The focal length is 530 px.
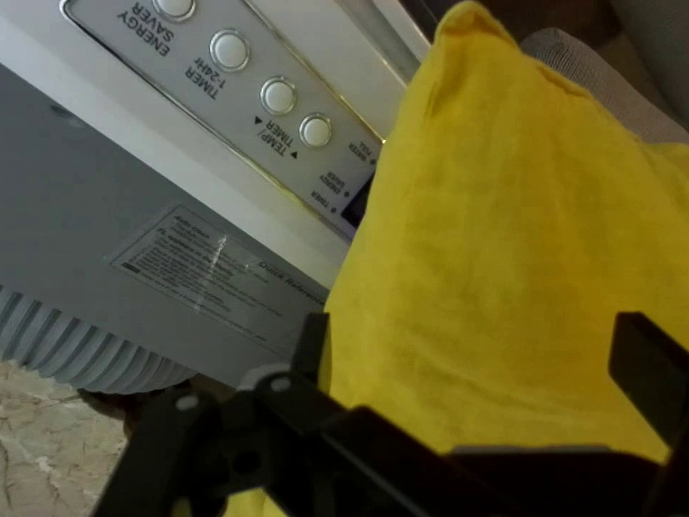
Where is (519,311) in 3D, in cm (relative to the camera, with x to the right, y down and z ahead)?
(5.6, 1.7, 16.6)

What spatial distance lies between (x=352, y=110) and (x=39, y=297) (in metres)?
0.188

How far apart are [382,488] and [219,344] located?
0.846ft

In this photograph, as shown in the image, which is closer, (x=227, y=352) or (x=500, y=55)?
(x=500, y=55)

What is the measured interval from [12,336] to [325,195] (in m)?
0.324

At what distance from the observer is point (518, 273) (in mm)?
162

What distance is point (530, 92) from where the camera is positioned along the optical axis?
0.495ft

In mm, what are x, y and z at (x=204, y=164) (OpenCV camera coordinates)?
(-53, -36, 205)

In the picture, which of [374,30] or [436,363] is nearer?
[436,363]

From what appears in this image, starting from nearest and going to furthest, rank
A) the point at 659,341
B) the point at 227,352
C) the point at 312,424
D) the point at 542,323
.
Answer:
the point at 312,424 < the point at 659,341 < the point at 542,323 < the point at 227,352

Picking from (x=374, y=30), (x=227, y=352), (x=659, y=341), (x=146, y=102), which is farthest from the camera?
(x=227, y=352)

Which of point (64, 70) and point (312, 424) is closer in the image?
point (312, 424)

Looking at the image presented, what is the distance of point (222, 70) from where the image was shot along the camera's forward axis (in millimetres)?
200

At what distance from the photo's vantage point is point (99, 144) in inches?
8.49

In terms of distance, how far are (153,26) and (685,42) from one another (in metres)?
0.870

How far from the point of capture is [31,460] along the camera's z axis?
61.1cm

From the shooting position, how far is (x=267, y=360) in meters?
0.344

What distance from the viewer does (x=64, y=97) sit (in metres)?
0.183

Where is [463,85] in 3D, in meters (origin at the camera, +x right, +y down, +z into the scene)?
(0.033, -0.048, 0.144)

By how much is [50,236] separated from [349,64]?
0.513 ft

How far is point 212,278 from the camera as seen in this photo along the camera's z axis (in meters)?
0.280

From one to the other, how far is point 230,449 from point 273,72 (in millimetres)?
148

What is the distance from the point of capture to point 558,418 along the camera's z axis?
0.178 meters
